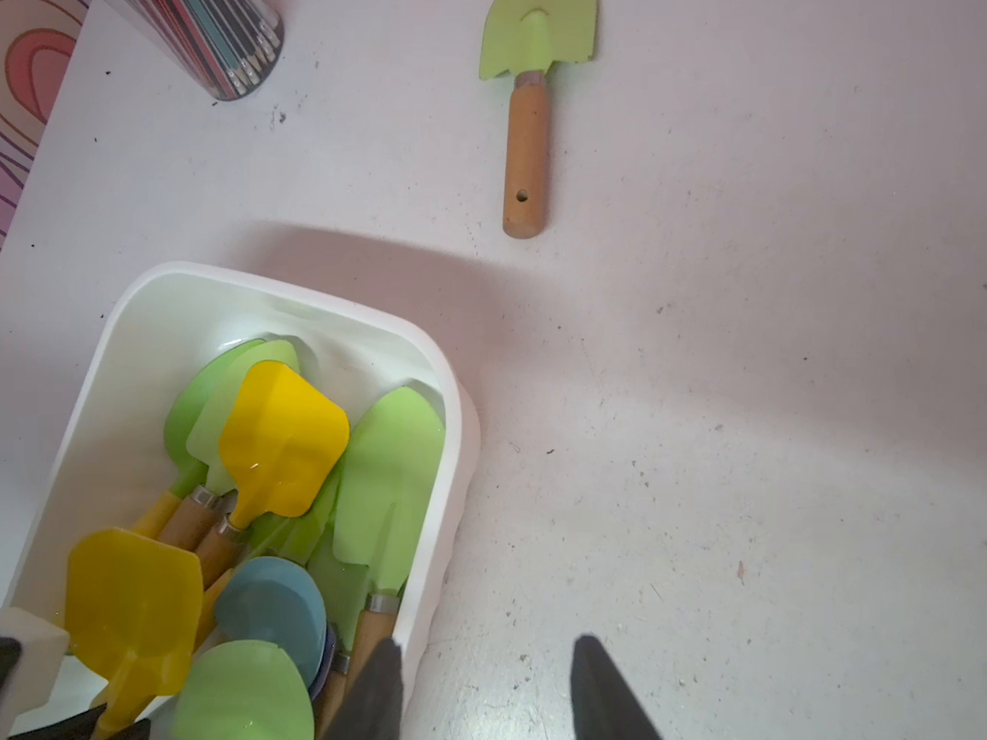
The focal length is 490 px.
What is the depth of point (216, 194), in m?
0.392
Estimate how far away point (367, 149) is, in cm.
34.8
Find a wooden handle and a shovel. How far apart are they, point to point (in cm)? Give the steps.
Wooden handle: at (529, 112), depth ≈ 28.2 cm
Shovel: at (539, 29), depth ≈ 29.7 cm
Offset in the image plane ≈ 5.5 cm
Depth offset = 29.7 - 28.2 = 1.5 cm
Total distance = √(offset in the image plane² + depth offset²) = √(5.5² + 1.5²) = 5.7 cm
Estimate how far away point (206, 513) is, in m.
0.313
